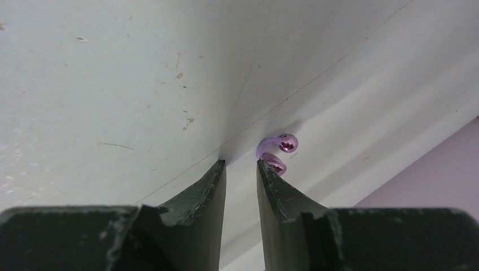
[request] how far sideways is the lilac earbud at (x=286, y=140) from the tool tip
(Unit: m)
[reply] Right 0.03 m
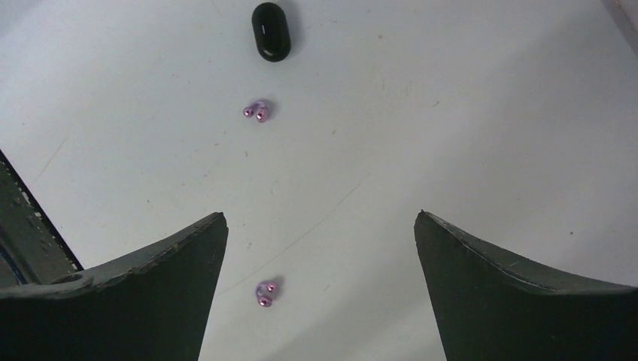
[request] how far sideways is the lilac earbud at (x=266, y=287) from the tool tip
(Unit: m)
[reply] Left 0.07 m
